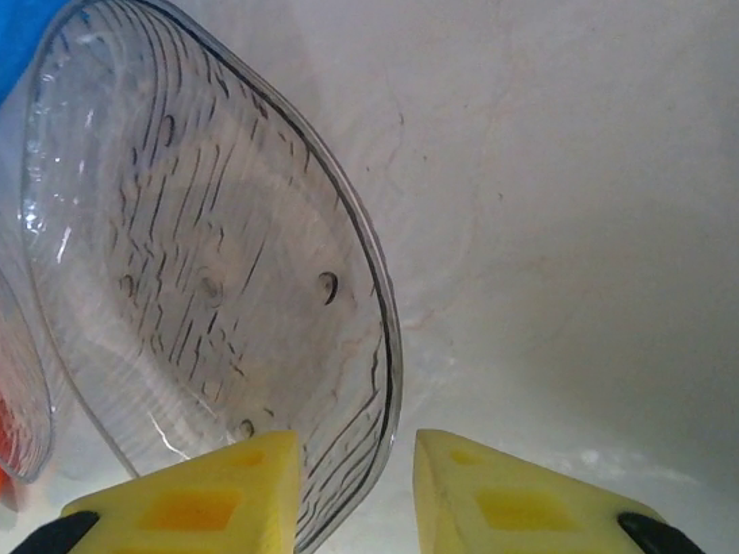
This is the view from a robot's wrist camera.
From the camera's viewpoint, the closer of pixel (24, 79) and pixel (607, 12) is pixel (607, 12).
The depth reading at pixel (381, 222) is 4.4 inches.
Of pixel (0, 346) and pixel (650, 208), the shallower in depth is pixel (650, 208).
